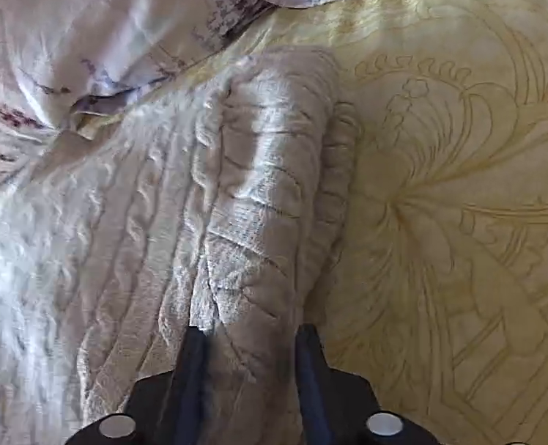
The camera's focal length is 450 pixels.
Question: How far back from the lens is the spot at [502, 182]? Round it.
Answer: approx. 11 cm

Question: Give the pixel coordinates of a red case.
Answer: not in view

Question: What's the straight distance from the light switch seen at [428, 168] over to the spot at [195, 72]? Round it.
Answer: light switch not found

Question: Give a pixel on the sweater, and its distance along the optical axis in cm.
Answer: [143, 227], 16 cm

